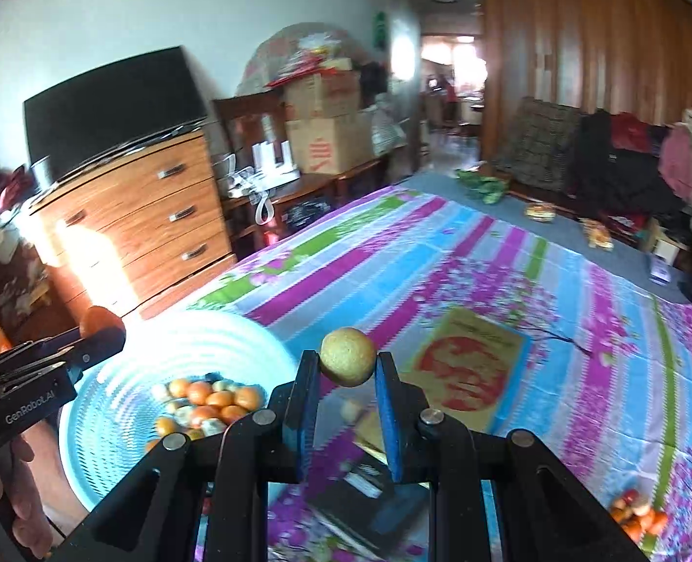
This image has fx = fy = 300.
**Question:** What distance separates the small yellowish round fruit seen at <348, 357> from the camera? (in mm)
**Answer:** 112 millimetres.

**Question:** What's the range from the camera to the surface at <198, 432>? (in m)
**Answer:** 0.322 metres.

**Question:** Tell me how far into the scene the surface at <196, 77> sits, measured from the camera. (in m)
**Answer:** 1.145 metres.

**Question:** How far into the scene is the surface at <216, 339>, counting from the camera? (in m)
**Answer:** 0.429 metres.

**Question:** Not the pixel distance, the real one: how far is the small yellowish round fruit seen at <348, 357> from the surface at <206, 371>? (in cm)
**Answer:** 41.5 centimetres.

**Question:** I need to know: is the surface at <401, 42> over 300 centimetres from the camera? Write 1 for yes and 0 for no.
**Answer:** 0

